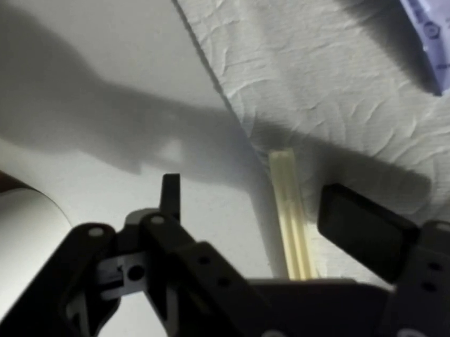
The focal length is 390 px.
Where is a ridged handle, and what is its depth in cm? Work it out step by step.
Location: (293, 215)
Endpoints: (278, 217), (304, 212)
Size in the image = √((304 - 278)² + (217 - 212)²) = 26 px
Real size ≈ 1.1 cm
Depth = focal length · real size / size in the image = 390 · 1.1 / 26 = 16.5 cm
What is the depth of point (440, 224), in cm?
12.2
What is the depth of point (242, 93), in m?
0.166
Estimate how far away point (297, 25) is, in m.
0.149
